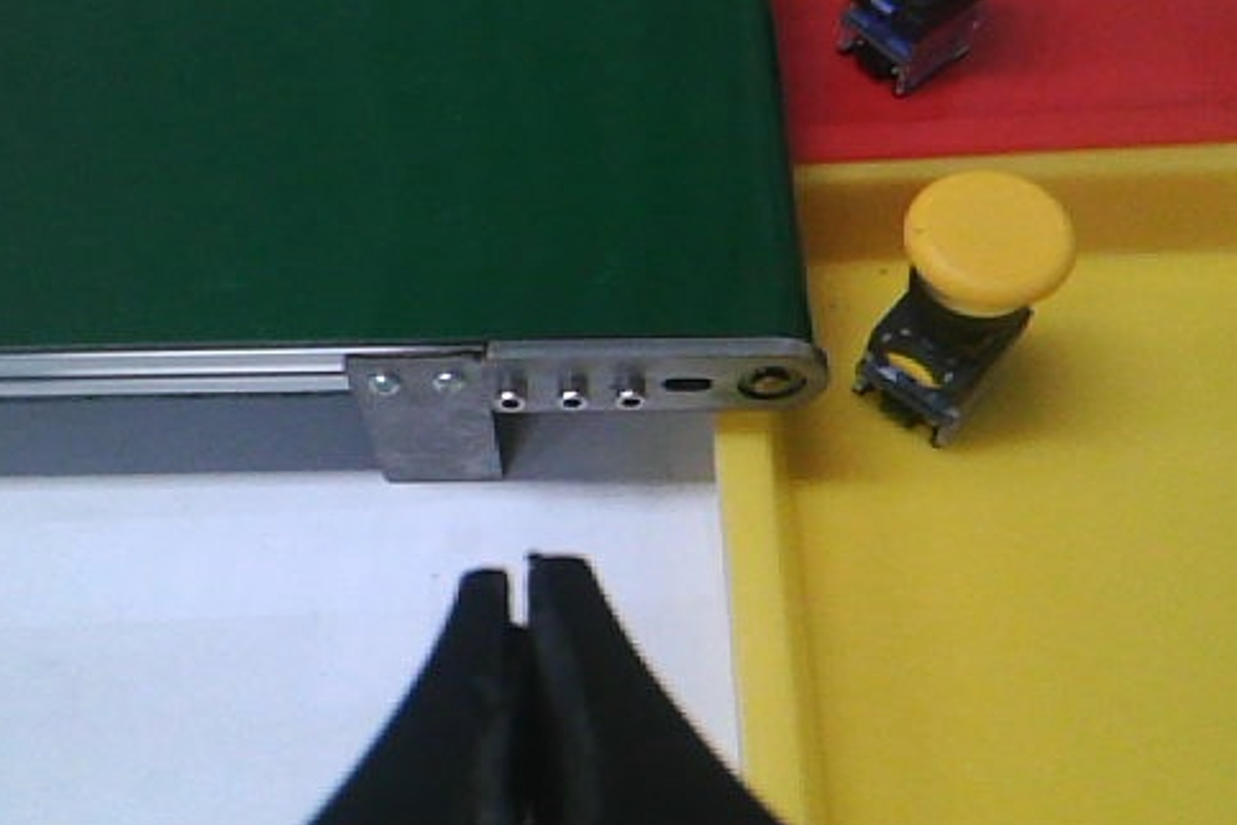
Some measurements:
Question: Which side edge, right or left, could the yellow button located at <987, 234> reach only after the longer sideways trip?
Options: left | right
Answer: left

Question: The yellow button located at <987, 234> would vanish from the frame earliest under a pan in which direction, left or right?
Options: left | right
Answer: left

